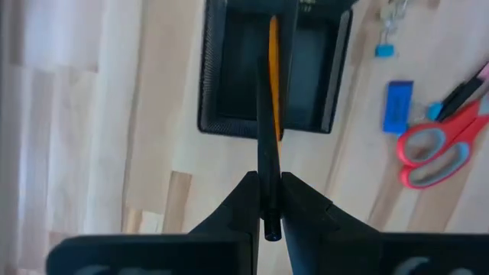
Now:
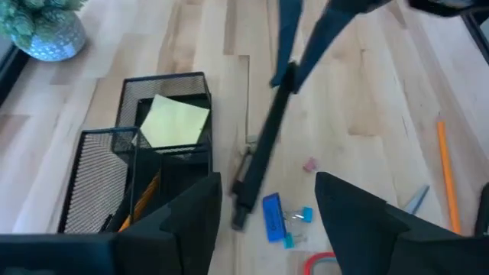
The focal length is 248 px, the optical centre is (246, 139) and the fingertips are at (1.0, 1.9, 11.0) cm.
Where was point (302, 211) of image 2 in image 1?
[430, 107]
